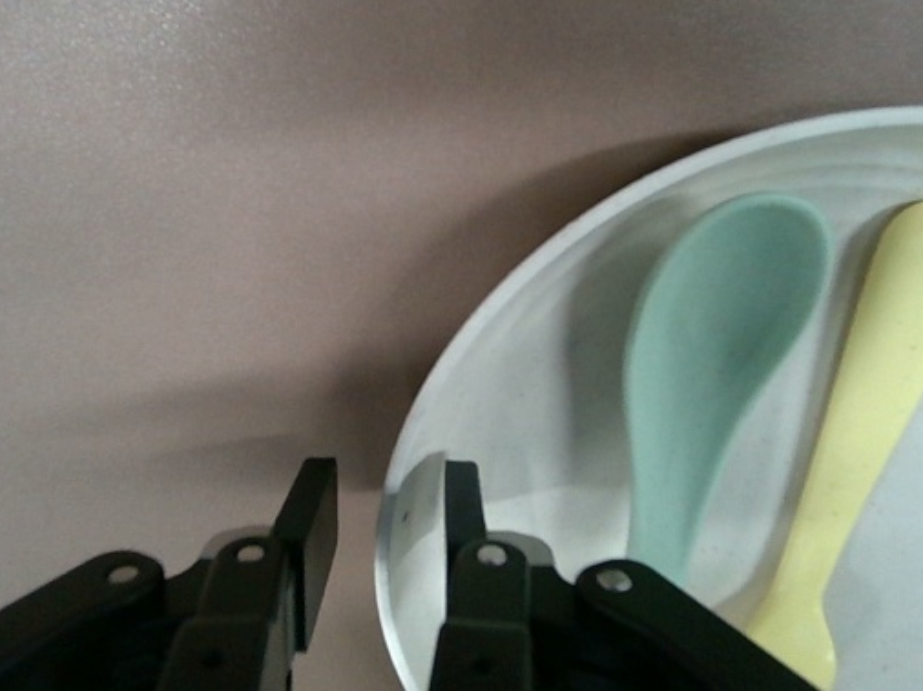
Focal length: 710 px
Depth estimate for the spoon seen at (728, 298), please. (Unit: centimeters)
Roughly 14.6 centimeters from the viewpoint.
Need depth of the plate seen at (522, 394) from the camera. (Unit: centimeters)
Looks like 15.7 centimeters.
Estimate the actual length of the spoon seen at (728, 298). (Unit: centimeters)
I'd say 7.5 centimeters.
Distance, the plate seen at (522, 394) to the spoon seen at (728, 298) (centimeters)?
Somewhere around 4.8 centimeters.
